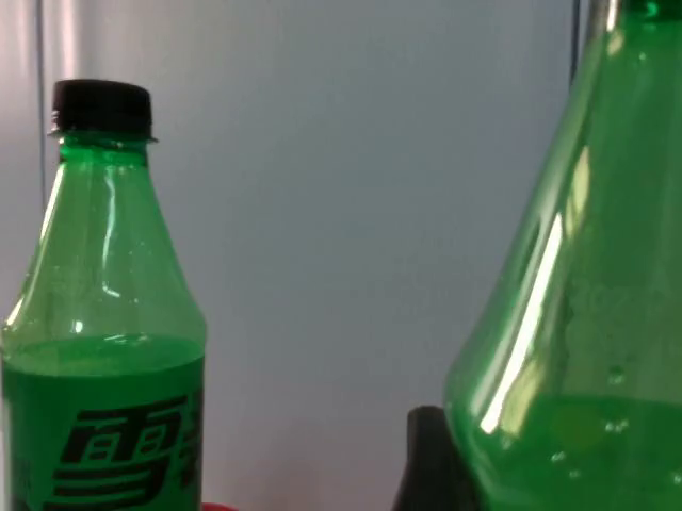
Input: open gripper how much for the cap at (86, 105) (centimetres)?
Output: 1.6 centimetres
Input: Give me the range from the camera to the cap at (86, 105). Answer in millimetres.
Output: 194 millimetres
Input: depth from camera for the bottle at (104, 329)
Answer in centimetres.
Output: 19.3 centimetres
